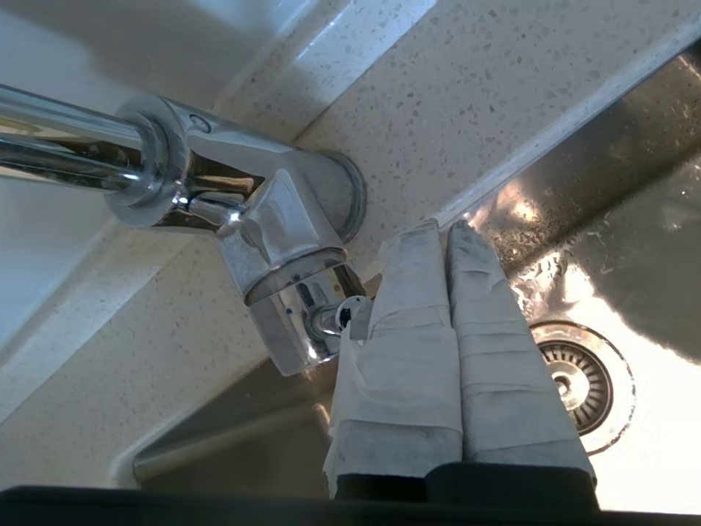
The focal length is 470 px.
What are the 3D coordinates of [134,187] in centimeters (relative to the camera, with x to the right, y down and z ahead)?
(-7.2, -2.5, 16.4)

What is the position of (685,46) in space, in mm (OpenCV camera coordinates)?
(145, -94, 190)

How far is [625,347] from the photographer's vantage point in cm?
36.8

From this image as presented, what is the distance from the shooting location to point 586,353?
385 mm

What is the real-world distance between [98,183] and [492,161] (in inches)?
6.36

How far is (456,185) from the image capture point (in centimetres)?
22.8

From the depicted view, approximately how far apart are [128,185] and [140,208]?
11 mm

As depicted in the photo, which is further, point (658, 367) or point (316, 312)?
point (658, 367)

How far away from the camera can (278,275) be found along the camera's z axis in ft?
0.612

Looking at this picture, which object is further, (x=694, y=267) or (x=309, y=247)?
(x=694, y=267)

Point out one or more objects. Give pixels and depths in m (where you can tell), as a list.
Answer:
- faucet [269,241]: 0.189 m
- thin side lever [348,313]

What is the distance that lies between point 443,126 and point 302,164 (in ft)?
0.241

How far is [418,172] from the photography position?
9.38 inches

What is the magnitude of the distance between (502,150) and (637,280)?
0.230 metres

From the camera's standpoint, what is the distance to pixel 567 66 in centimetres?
20.2

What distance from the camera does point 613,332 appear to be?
0.373 m

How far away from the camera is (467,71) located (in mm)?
226

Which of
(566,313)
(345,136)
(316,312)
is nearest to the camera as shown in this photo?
(316,312)
